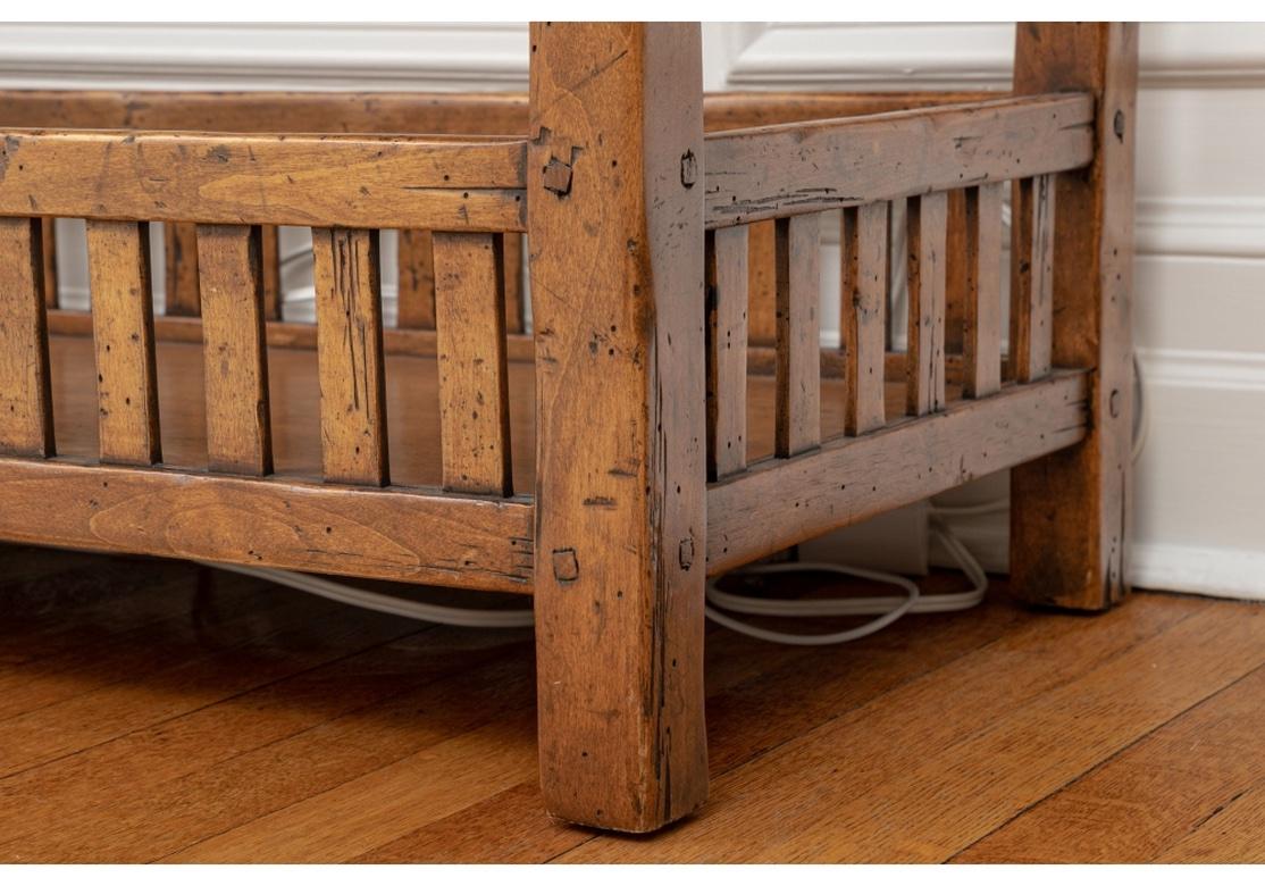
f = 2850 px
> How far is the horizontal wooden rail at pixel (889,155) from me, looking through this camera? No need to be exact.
72 inches
